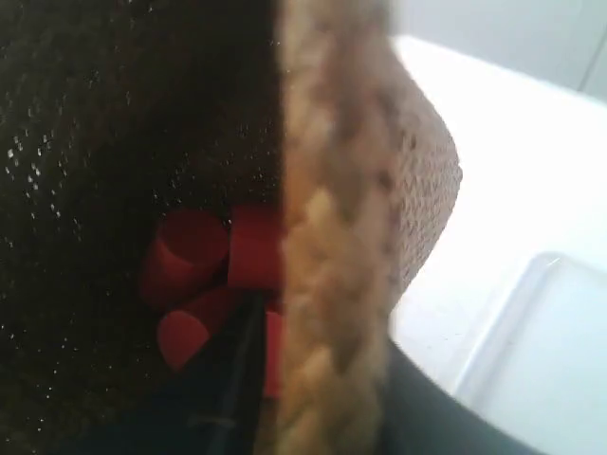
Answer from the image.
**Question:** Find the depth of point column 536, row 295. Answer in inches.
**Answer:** 16.4 in

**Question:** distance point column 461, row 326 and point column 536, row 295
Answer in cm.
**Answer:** 7.3 cm

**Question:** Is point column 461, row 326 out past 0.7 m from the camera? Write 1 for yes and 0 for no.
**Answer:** 0

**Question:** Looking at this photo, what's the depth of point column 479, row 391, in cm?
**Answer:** 37.7 cm

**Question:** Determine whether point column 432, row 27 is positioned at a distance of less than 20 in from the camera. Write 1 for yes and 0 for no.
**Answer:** 0

